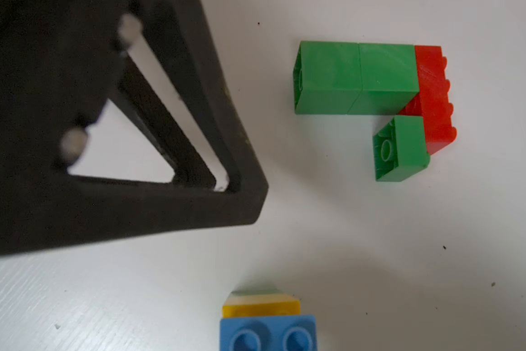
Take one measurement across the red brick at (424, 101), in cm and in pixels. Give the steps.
Physical span ≈ 7.1 cm
Edges: (417, 45), (432, 154)
Apparent span = sqrt((432 - 417)^2 + (154 - 45)^2) = 110 px
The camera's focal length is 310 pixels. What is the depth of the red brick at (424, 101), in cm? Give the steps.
Depth = focal length * physical span / apparent span = 310 * 7.1 / 110 = 20.0 cm
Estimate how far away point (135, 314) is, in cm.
19.0
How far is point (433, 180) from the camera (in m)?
0.23
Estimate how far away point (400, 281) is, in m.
0.21
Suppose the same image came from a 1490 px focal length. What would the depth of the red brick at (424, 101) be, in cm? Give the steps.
Depth = focal length * physical span / apparent span = 1490 * 7.1 / 110 = 96.2 cm
